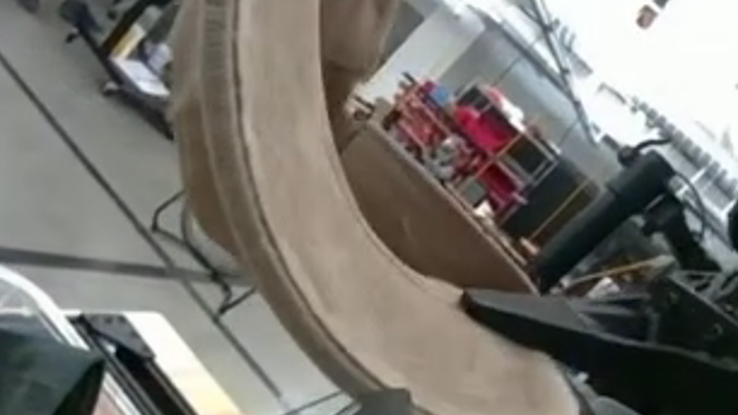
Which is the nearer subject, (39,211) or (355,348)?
(355,348)

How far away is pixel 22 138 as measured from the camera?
318.4cm

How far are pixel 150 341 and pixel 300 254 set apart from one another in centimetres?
73.2

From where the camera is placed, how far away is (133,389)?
0.730 m

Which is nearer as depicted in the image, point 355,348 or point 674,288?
point 355,348

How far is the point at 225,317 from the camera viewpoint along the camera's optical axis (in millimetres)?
3249

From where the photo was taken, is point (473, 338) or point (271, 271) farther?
point (473, 338)

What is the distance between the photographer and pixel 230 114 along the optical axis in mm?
125

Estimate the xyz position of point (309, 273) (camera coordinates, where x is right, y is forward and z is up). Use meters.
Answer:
(-0.010, 0.138, -0.012)

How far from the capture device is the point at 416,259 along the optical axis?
0.204 meters

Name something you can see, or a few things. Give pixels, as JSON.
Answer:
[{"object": "brim", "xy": [278, 165]}]

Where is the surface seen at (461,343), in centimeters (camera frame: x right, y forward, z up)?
(2.2, 17.9, -3.2)

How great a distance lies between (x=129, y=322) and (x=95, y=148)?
3.004m

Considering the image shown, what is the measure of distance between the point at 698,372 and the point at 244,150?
0.453ft

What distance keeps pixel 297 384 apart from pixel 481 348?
315.5 centimetres

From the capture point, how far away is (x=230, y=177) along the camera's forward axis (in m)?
0.126

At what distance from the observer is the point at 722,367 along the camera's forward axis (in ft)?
0.641

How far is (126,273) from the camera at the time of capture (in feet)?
9.607
